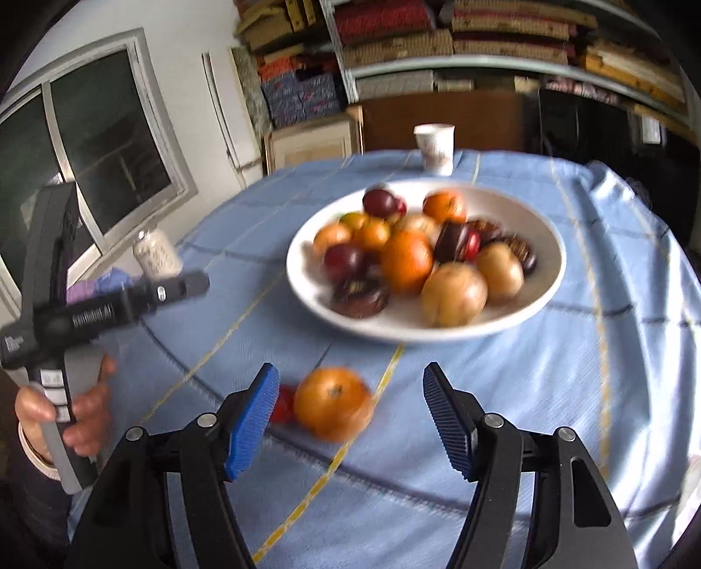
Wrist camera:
lens-to-pixel x=186, y=229 distance:
119.9cm.
nearest to cam (pixel x=197, y=213|pixel x=553, y=284):
Pixel x=553, y=284.
excess range of pixel x=476, y=339 relative to pixel x=537, y=395:
4.4cm.
